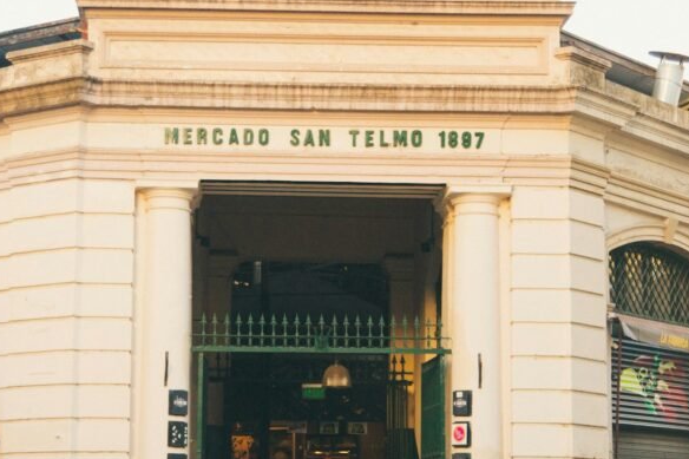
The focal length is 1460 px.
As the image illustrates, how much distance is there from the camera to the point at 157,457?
15556 millimetres

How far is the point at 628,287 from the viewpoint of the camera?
18071 mm

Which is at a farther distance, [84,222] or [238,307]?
[238,307]

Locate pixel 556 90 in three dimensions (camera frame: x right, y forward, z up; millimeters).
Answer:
(2332, 16275, 1533)

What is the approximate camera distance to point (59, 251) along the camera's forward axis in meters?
16.0

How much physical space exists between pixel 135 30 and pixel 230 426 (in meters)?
7.81

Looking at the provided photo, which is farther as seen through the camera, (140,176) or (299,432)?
(299,432)

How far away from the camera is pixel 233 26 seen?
53.6 ft

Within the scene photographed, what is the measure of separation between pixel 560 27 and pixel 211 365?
7.92 meters

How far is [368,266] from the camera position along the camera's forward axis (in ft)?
72.9

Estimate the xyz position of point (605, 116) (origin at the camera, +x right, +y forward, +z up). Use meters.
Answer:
(2.97, 16.80, 1.29)

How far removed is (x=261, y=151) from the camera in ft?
53.2

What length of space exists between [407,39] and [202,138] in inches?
101

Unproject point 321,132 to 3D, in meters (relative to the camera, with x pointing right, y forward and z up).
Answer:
(-0.26, 16.26, 1.08)

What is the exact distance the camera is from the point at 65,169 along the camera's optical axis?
52.7 feet

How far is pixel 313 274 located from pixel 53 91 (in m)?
7.22

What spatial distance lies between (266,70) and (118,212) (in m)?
2.30

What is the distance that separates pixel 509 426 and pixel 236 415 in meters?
7.15

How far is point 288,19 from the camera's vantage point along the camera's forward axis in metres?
16.4

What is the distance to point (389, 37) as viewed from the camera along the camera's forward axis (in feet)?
54.2
